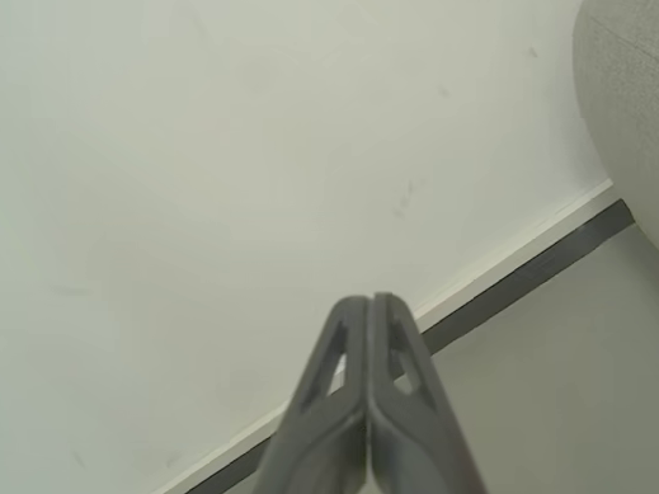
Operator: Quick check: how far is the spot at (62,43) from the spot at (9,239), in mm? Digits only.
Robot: 216
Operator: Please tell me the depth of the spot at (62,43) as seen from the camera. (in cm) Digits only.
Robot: 58.4
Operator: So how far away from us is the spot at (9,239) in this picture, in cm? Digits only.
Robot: 67.5
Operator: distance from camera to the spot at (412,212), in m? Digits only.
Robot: 0.681
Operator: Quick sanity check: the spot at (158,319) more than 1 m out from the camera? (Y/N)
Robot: N
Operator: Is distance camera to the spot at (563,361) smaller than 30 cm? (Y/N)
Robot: N
